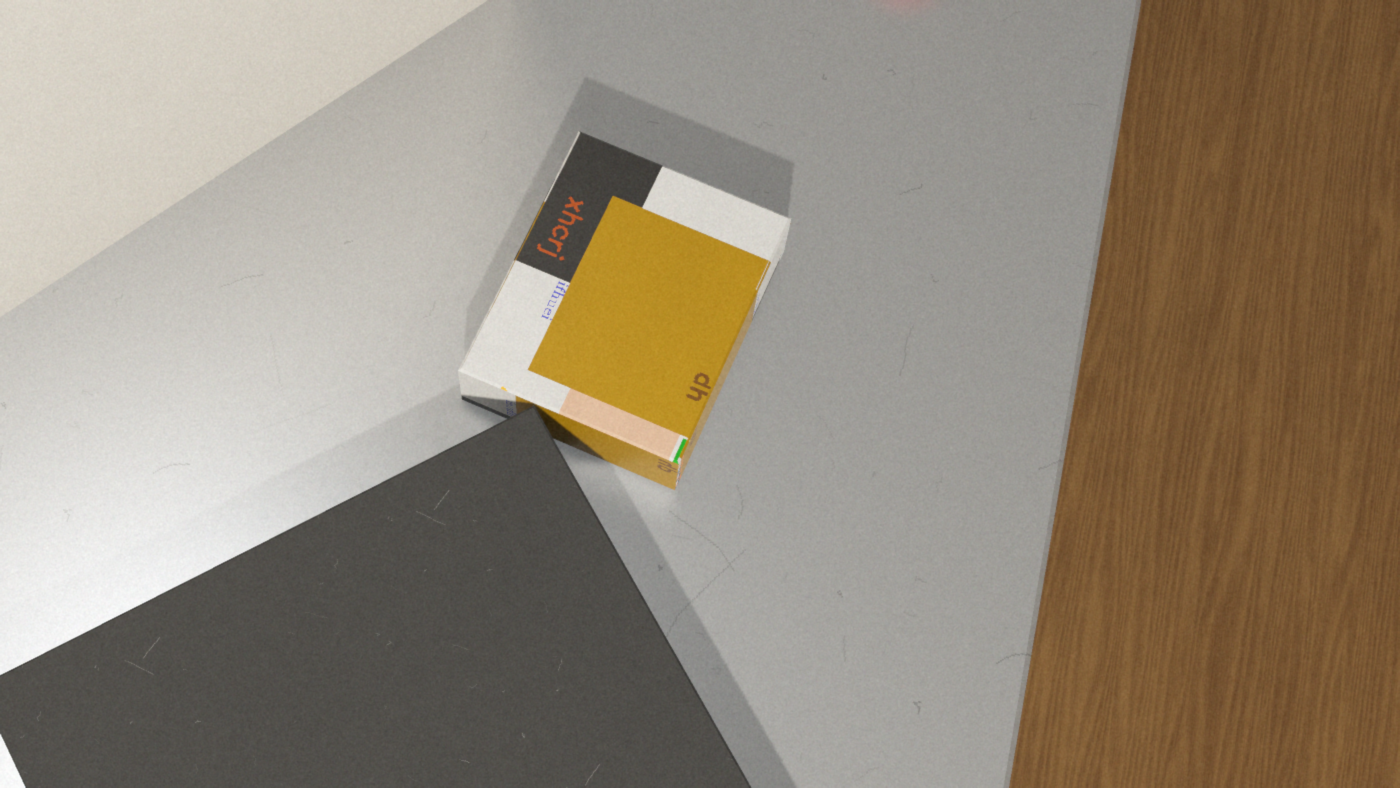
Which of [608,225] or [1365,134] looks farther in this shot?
[1365,134]

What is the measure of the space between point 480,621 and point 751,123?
20.3 centimetres

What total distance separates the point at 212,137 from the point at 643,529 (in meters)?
0.187

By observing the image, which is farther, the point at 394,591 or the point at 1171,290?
the point at 1171,290

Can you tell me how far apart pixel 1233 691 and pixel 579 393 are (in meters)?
1.090

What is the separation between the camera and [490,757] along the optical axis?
64.7cm

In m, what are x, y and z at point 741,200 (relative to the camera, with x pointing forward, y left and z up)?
(0.714, -0.013, 0.062)

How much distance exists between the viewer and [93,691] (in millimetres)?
648

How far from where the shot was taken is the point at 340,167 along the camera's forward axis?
0.741 m

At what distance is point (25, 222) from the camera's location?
680mm

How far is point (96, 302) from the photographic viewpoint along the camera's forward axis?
0.720m

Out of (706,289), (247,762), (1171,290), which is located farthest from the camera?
(1171,290)

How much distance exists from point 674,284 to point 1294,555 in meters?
1.113

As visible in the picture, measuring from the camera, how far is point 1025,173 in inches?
29.70

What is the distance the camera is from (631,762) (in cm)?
64.9

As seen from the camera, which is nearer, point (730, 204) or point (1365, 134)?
point (730, 204)

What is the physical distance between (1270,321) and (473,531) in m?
1.220

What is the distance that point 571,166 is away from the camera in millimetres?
715

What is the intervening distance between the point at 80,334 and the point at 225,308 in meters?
0.047

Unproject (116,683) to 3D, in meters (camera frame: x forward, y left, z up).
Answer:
(0.649, 0.170, -0.084)

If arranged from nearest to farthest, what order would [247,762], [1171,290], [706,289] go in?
1. [247,762]
2. [706,289]
3. [1171,290]

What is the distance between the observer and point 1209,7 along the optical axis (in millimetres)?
1865

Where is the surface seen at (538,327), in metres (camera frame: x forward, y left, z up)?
(0.695, 0.050, 0.021)
